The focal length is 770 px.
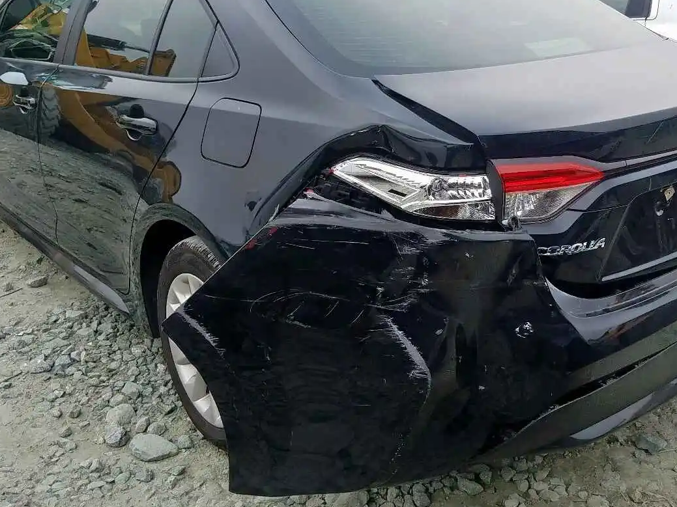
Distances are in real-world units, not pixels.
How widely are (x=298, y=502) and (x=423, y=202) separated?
1125 millimetres

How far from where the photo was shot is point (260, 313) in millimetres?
1849

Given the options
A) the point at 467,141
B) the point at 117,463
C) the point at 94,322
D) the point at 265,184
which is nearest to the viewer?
the point at 467,141

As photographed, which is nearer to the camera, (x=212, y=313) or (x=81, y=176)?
(x=212, y=313)

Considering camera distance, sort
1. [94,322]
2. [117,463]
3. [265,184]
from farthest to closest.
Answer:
1. [94,322]
2. [117,463]
3. [265,184]

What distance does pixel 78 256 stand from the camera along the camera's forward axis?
318cm

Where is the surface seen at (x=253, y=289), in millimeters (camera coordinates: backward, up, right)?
(-1851, -84, -201)

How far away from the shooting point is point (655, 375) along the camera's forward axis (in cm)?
192

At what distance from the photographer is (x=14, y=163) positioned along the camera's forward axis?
3525 mm

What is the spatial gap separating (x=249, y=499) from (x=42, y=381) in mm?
1118

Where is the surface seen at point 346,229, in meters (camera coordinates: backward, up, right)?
(-1.74, 0.05, 0.02)

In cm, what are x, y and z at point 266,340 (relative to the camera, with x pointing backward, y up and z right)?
(-186, -21, -17)

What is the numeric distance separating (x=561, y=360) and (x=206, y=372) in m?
0.87

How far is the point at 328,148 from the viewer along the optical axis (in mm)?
1831

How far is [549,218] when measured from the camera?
5.59 feet

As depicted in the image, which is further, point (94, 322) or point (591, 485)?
point (94, 322)

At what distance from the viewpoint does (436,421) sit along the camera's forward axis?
176 centimetres

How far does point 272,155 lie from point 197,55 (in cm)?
59

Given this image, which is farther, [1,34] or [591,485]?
[1,34]

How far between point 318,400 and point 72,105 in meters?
1.65

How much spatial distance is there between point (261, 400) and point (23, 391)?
1453 millimetres

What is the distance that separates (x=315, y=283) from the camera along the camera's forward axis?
1.78 metres

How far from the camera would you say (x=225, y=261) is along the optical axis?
7.00 feet
